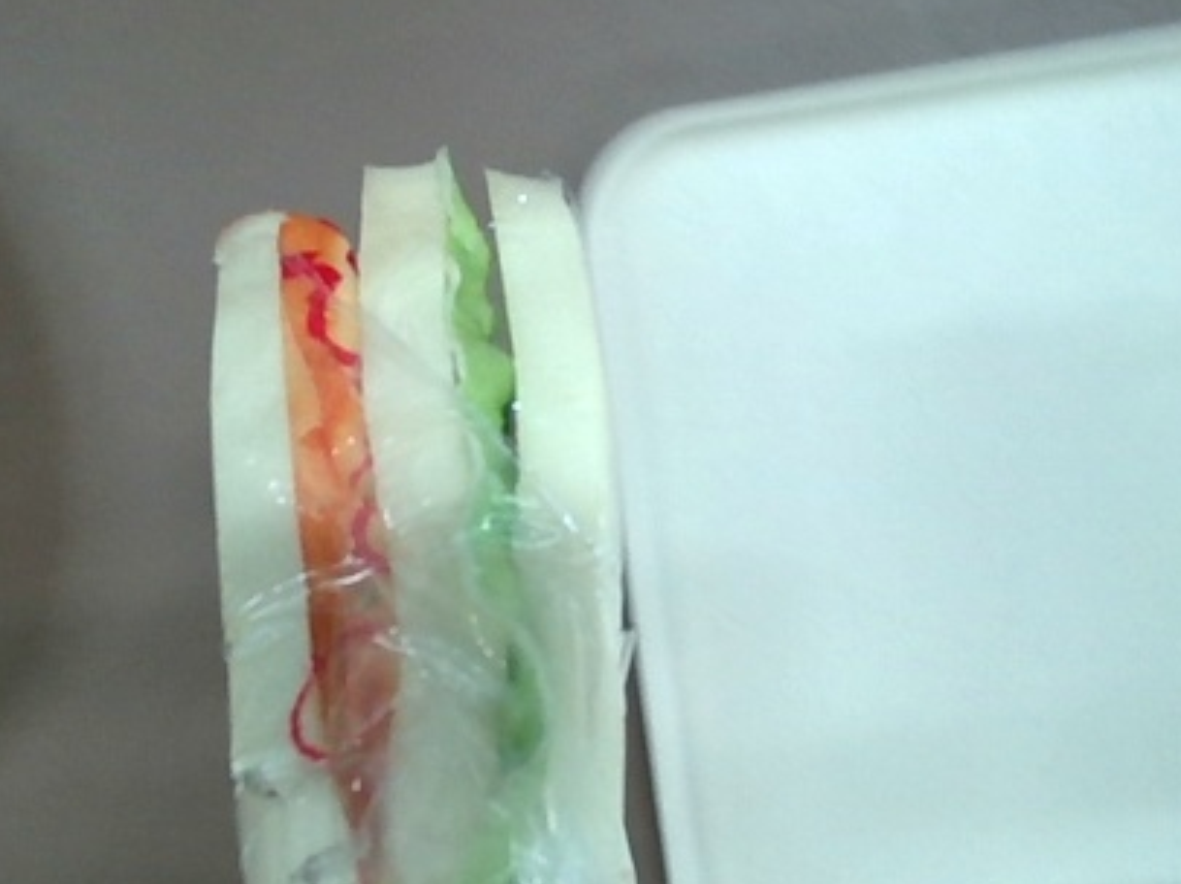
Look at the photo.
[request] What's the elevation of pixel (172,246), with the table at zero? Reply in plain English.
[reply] Its height is 0 millimeters.
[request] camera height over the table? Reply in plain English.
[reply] It's 338 millimeters up.
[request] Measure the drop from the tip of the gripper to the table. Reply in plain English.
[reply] I'd estimate 185 millimeters.
